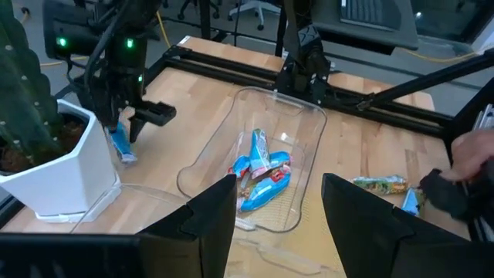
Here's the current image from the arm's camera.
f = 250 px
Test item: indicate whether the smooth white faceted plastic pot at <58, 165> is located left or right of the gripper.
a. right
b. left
b
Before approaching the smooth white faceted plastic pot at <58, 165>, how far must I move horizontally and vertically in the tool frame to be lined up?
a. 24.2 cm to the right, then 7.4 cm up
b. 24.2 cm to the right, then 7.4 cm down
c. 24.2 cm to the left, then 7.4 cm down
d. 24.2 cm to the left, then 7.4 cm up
c
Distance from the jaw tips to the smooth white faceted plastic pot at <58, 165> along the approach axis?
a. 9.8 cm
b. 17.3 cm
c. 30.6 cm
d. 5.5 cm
b
